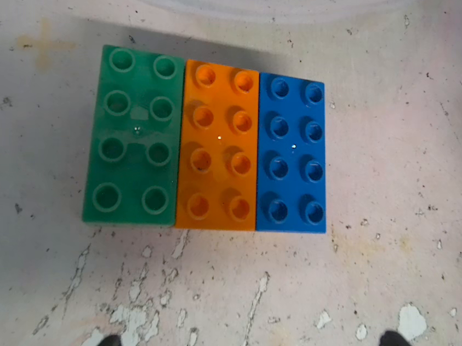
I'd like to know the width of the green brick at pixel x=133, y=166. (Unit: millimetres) About 32 mm.
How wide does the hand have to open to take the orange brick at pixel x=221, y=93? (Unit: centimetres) Approximately 3.1 cm.
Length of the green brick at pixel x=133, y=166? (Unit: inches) Maybe 2.5 in.
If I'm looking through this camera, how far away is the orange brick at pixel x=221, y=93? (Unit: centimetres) It's about 15.4 cm away.
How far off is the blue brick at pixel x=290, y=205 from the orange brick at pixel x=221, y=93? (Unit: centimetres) Close to 5.2 cm.
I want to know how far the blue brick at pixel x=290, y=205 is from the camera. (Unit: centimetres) The camera is 15.3 cm from the blue brick at pixel x=290, y=205.
